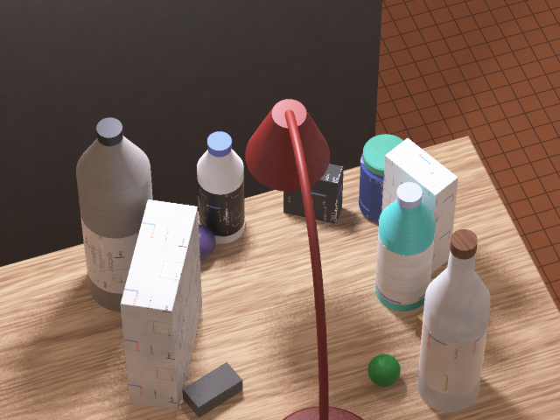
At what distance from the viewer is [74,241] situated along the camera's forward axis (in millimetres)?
3531

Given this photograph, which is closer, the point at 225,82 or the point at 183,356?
the point at 183,356

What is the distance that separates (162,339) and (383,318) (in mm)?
332

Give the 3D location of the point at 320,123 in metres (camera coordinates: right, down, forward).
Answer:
(0.061, -0.130, 3.514)

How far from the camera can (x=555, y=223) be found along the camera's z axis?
3.805m

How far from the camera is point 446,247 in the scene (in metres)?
2.921

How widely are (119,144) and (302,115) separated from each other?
0.214m

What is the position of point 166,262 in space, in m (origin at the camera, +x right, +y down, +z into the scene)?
(-0.131, 0.060, 2.690)

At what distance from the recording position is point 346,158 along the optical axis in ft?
11.833

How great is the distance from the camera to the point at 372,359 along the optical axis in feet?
9.274

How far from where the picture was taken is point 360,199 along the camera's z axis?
2.978 metres

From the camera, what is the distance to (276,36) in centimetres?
331.9

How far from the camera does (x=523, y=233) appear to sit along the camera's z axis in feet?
12.446

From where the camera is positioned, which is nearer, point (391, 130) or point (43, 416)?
point (43, 416)

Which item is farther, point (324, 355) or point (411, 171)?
point (411, 171)

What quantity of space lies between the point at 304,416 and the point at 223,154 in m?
0.334

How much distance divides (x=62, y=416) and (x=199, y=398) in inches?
6.63
